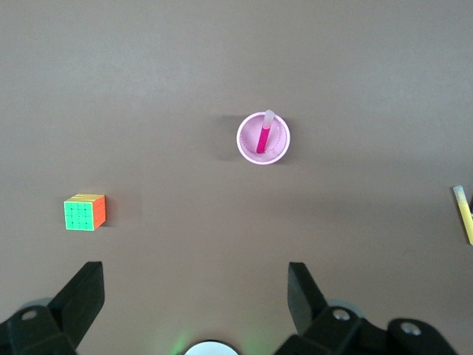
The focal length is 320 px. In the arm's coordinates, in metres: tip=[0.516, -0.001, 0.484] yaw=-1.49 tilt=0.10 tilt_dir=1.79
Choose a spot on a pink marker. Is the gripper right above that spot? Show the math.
Pink marker: at (270, 115)
Where the gripper would land: (234, 169)
Error right in the picture ≈ 0.068 m
Error up in the picture ≈ 0.103 m
Picture right, in the arm's axes = (cos(yaw), sin(yaw)) = (cos(-1.49), sin(-1.49)) = (0.081, -0.997)
Picture up, in the arm's axes = (-sin(yaw), cos(yaw)) = (0.997, 0.081)
Move = error right * picture right + error up * picture up = 0.068 * (0.081, -0.997) + 0.103 * (0.997, 0.081) = (0.108, -0.059) m
New position = tip + move = (0.516, -0.001) + (0.108, -0.059) = (0.624, -0.060) m
Length of the move = sqrt(0.108^2 + (-0.059)^2) = 0.123 m
Lined up (within 0.02 m)? 0.123 >= 0.02, so no
